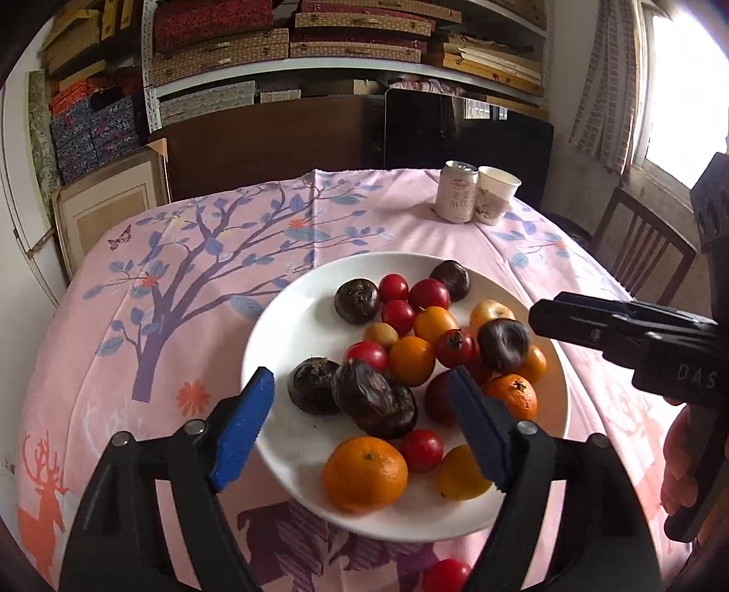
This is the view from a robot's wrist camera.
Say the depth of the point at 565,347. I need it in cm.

24.1 cm

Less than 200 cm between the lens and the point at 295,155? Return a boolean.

true

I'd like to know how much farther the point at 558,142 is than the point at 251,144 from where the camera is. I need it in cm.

18.1 cm

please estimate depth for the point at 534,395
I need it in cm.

16.4 cm

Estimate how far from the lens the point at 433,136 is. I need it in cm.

97.5 cm

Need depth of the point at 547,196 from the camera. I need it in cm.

128.6 cm

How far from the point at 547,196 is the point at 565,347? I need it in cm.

150.6 cm

